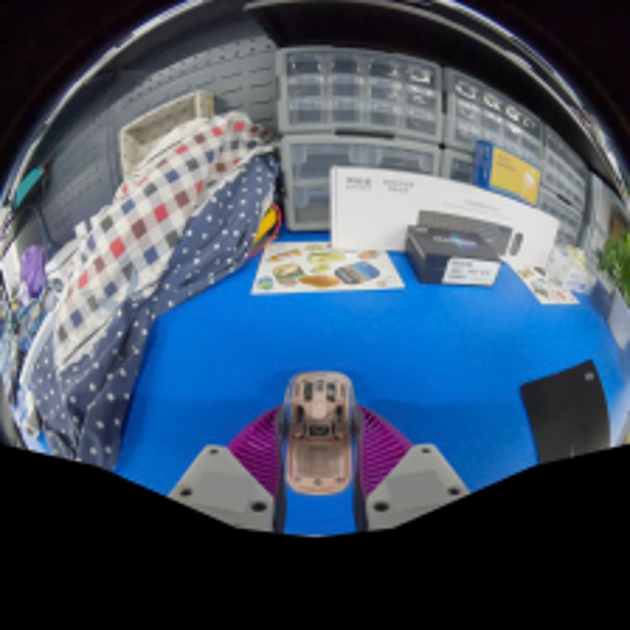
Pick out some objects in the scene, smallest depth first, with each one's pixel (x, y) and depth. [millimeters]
- checkered cloth: [130, 243], 228 mm
- small black box: [437, 257], 306 mm
- clear plastic drawer cabinet: [459, 167], 338 mm
- white cardboard box: [372, 209], 356 mm
- clear plastic drawer cabinet: [307, 161], 364 mm
- sticker sheet: [285, 268], 374 mm

